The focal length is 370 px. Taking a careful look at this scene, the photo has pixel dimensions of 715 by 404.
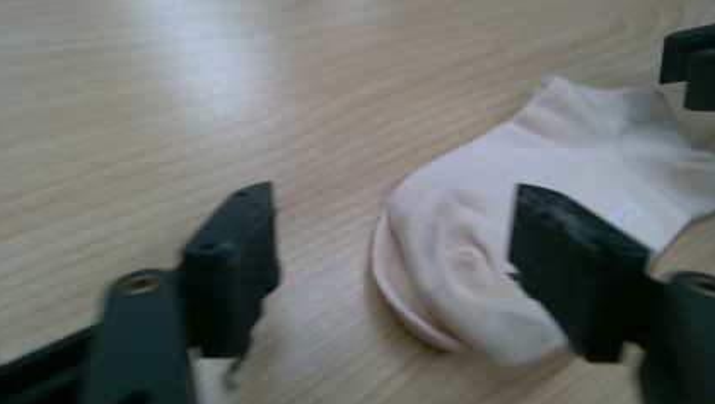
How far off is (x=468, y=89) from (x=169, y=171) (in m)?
0.15

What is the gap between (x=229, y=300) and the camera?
0.07 m

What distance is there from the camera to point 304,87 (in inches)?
7.24

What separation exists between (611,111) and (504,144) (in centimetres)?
7.0

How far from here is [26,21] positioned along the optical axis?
7.19 inches

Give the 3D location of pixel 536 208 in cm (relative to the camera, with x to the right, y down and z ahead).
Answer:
(4.1, 0.2, 8.5)

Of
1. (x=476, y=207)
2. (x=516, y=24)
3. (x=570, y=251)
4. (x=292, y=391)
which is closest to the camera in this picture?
(x=570, y=251)

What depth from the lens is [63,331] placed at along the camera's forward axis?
0.342 feet

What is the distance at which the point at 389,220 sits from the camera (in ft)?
0.44

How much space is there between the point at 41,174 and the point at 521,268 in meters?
0.16

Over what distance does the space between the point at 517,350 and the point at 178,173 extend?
5.11 inches

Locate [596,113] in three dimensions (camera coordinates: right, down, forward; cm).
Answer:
(12.1, -4.5, 18.7)

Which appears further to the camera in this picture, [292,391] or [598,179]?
[598,179]

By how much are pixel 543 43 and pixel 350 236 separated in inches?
8.20

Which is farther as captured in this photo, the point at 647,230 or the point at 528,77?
the point at 528,77

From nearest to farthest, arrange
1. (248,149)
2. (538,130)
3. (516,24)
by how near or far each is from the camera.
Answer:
(248,149)
(538,130)
(516,24)

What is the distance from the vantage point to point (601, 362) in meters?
0.07

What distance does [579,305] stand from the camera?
71mm

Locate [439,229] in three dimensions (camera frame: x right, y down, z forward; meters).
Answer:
(0.026, 0.009, 0.118)

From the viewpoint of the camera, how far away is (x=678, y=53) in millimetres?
176

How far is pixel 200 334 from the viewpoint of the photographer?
0.07m

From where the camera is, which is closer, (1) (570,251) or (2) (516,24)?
(1) (570,251)

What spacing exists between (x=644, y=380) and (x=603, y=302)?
0.01 m
